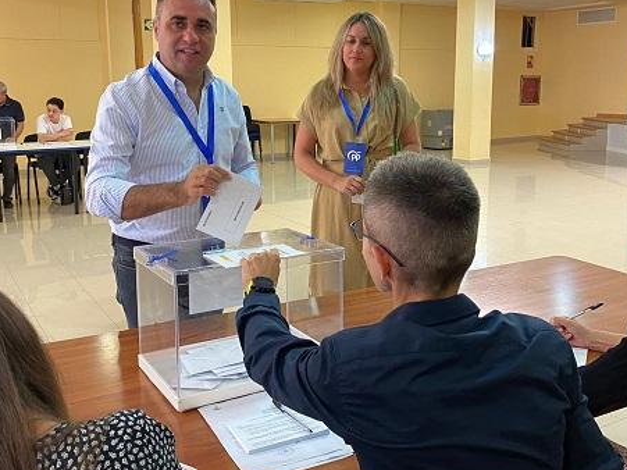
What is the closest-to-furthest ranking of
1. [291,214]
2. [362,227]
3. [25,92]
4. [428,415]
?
[428,415] → [362,227] → [291,214] → [25,92]

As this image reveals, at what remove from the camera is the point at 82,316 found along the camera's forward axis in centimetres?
449

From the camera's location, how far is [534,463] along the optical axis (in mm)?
1027

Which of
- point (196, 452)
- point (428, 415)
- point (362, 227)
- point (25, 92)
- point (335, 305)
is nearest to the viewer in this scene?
point (428, 415)

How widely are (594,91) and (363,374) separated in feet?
52.8

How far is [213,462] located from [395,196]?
66 cm

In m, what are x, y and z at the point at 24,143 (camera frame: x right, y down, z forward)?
(-3.43, -1.08, 8.05)

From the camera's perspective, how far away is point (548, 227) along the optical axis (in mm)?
6963

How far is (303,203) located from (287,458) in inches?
276

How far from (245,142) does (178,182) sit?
539mm

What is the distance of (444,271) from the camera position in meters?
1.07

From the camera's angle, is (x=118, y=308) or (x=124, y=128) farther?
(x=118, y=308)

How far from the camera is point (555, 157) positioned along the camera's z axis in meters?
13.0

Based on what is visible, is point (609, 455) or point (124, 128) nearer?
point (609, 455)

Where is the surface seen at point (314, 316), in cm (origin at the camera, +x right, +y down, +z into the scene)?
(0, 23, 199)

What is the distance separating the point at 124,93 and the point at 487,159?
10495mm

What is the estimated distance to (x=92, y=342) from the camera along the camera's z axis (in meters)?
1.92

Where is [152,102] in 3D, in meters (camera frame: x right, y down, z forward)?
(-0.49, -0.41, 2.07)

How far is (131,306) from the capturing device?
2.20 metres

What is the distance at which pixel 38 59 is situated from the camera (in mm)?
10926

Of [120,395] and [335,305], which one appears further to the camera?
[335,305]

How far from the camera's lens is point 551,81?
16.3m

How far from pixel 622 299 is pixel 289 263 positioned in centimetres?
124
